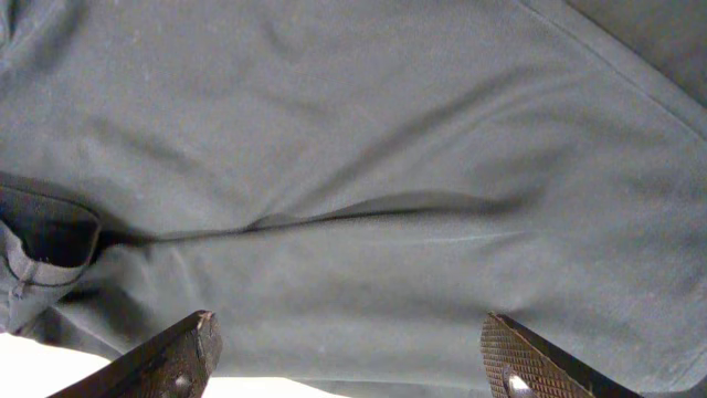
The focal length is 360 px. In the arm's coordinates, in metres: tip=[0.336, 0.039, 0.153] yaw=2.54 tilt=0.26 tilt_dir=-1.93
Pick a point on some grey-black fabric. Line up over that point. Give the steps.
Grey-black fabric: pixel (359, 171)
Going straight down, the gripper lands at: (365, 206)
Error right in the image ~ -0.005 m
Error up in the image ~ 0.025 m
Image right, in the arm's axes = (cos(yaw), sin(yaw)) = (cos(2.54), sin(2.54)) = (-0.824, 0.566)
Image up, in the arm's axes = (-sin(yaw), cos(yaw)) = (-0.566, -0.824)
Move = error right * image right + error up * image up = -0.005 * (-0.824, 0.566) + 0.025 * (-0.566, -0.824) = (-0.010, -0.023) m
Target = tip + move = (0.336, 0.039) + (-0.010, -0.023) = (0.326, 0.016) m
Length of the move = sqrt((-0.010)**2 + (-0.023)**2) = 0.025 m
Lined up already (within 0.02 m)? 0.025 >= 0.02, so no
